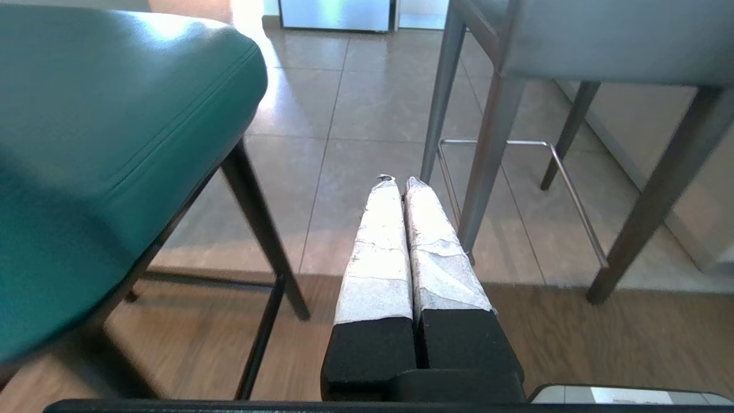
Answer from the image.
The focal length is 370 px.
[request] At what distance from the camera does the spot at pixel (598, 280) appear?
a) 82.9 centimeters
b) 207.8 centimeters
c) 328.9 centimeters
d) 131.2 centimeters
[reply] a
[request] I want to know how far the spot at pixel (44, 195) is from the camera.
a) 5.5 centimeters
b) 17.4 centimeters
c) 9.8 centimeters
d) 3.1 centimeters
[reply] b
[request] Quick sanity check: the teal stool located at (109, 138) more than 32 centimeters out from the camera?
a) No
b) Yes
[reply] a
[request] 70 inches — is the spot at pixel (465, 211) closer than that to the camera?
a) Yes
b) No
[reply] a
